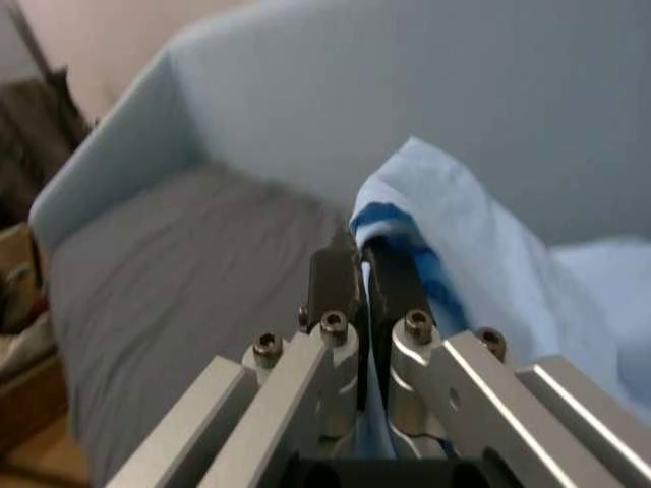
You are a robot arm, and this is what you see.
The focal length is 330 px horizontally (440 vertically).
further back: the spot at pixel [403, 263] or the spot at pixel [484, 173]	the spot at pixel [484, 173]
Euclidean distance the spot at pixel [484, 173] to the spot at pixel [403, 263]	46.8 centimetres
